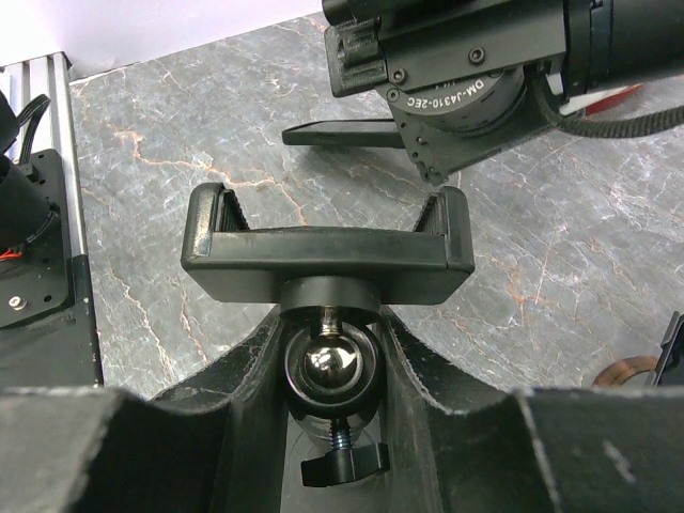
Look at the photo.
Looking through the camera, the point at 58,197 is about 38.3 centimeters away.
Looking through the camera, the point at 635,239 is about 33.2 centimeters away.
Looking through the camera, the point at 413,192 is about 37.2 centimeters away.
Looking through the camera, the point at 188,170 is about 40.6 centimeters away.
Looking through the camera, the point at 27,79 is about 51.2 centimeters away.
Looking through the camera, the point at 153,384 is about 28.8 centimeters away.
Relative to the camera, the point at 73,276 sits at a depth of 34.0 centimeters.
